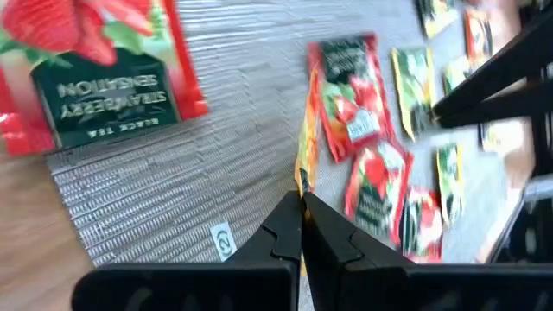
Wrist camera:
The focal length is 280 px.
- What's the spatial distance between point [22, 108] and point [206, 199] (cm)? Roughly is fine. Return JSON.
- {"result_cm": 7}
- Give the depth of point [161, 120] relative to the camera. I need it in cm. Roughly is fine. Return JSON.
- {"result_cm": 11}
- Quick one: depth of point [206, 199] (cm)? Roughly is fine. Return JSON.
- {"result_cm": 13}
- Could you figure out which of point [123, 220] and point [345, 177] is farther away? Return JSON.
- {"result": "point [345, 177]"}
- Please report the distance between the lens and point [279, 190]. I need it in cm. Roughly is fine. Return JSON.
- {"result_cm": 16}
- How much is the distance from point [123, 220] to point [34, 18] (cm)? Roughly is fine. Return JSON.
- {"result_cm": 8}
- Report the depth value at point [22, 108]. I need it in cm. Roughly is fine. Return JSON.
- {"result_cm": 9}
